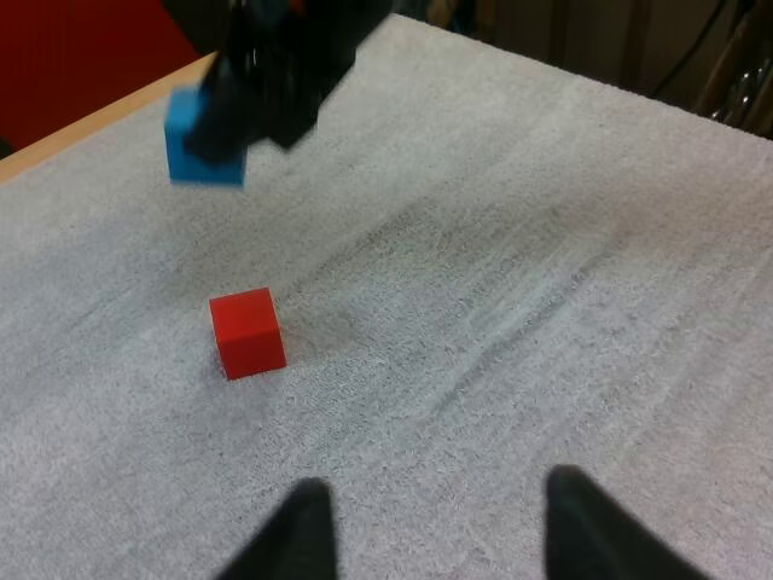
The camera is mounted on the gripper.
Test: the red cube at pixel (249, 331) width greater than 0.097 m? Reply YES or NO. NO
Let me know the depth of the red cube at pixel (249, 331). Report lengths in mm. Roughly 459 mm
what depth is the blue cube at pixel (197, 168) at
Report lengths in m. Roughly 0.398 m
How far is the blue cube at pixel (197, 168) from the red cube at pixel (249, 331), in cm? Roughly 11.0 cm
